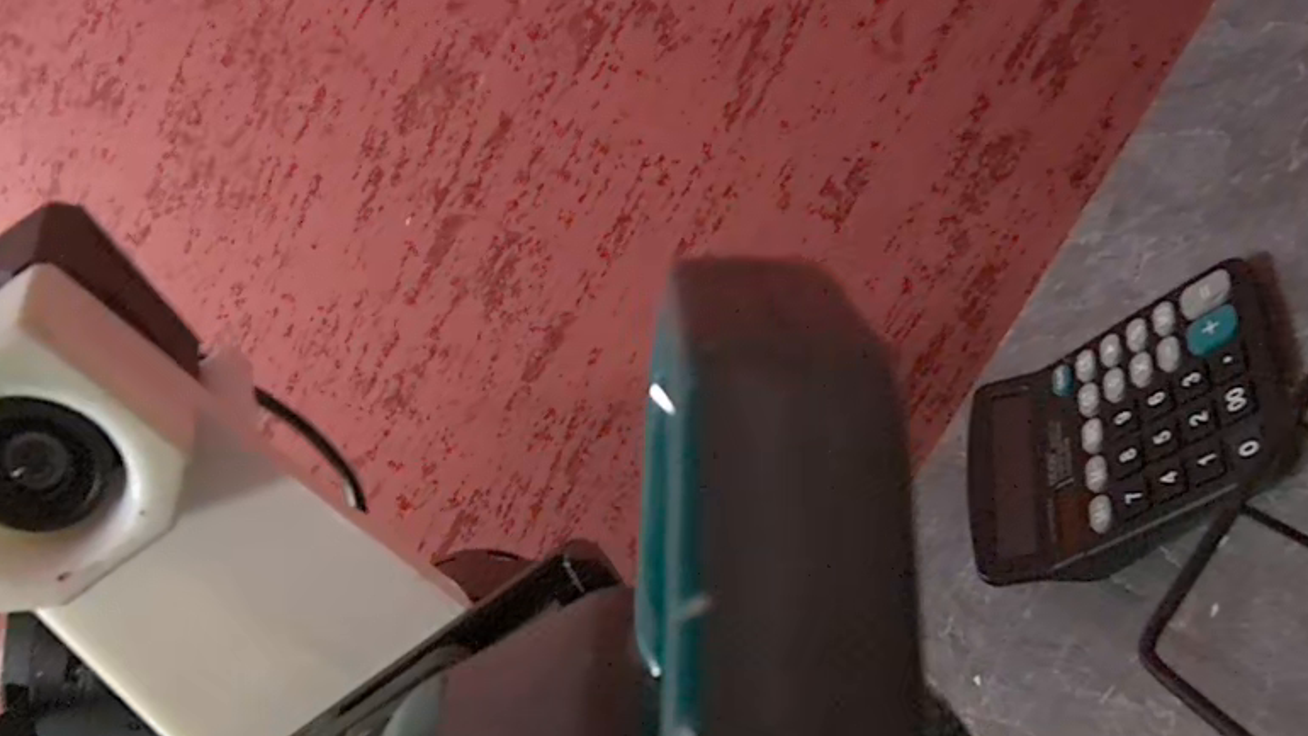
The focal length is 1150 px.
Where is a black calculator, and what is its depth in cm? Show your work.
Pixel: (1138, 422)
Edge pixels: (968, 519), (1298, 354)
Size in the image = sqrt((1298 - 968)^2 + (519 - 354)^2) = 369 px
Actual size ≈ 15.9 cm
Distance = focal length * actual size / size in the image = 1150 * 15.9 / 369 = 49.6 cm
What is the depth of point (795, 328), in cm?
6.9
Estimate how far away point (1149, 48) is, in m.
0.704
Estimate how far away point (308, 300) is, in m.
0.659
